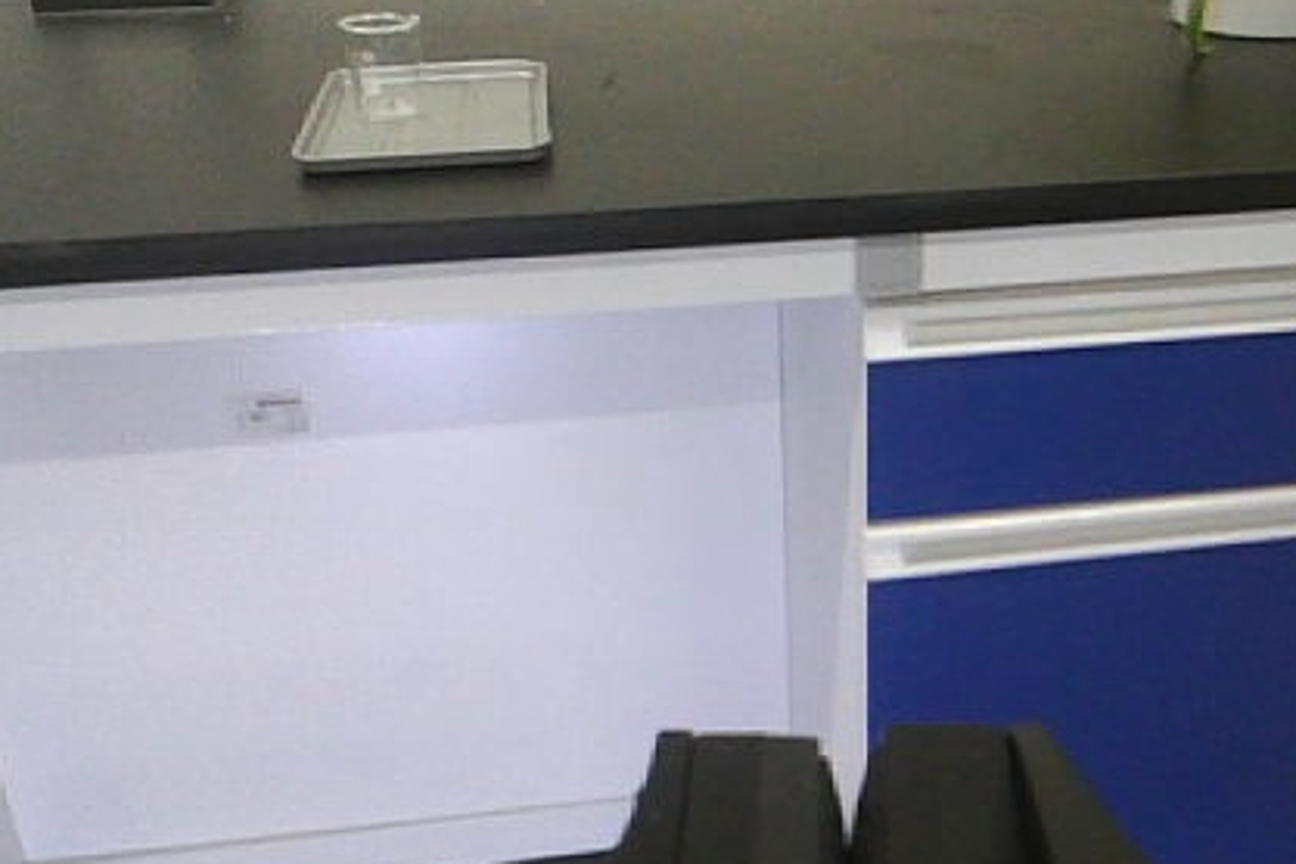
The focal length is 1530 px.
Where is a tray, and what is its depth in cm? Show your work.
Pixel: (480, 110)
Edges: (307, 122), (545, 108)
Size in the image = √((545 − 307)² + (122 − 108)²) = 238 px
Actual size ≈ 14.9 cm
Depth = focal length × actual size / size in the image = 1530 × 14.9 / 238 = 95.8 cm
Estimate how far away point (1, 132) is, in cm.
98.0
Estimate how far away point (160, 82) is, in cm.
110.1
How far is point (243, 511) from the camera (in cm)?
127.0
